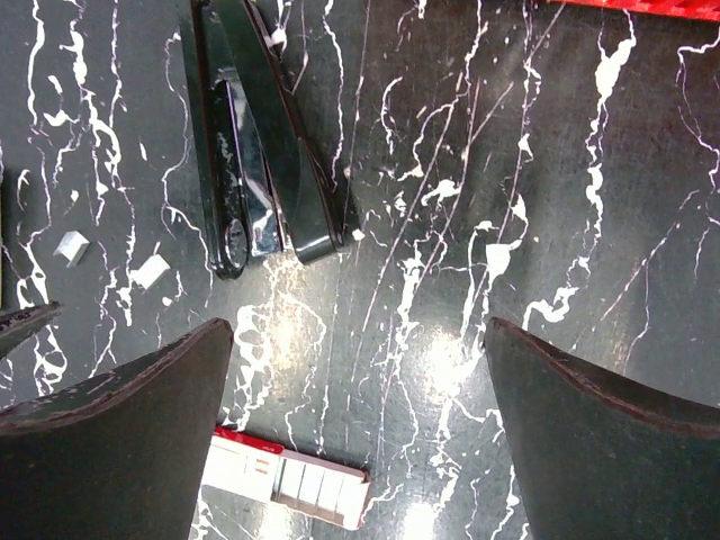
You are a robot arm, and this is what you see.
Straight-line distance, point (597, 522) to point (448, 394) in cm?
19.1
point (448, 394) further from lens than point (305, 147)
yes
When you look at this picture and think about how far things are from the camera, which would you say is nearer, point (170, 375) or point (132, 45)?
point (170, 375)
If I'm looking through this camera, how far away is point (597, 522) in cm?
8.0
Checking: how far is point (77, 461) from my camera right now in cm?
6.9
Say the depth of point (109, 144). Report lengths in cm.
27.3
